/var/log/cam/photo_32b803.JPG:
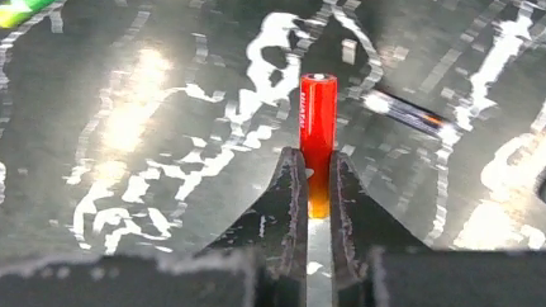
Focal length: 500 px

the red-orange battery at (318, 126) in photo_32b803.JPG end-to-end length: 42 mm
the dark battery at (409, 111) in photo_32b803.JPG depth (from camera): 235 mm
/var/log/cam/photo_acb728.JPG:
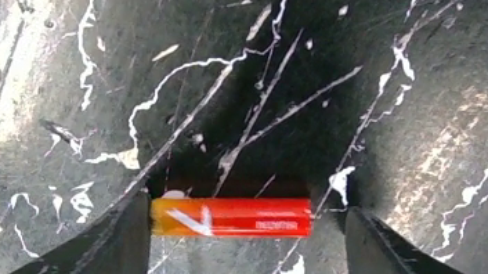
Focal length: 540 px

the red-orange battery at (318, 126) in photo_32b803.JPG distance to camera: 139 mm
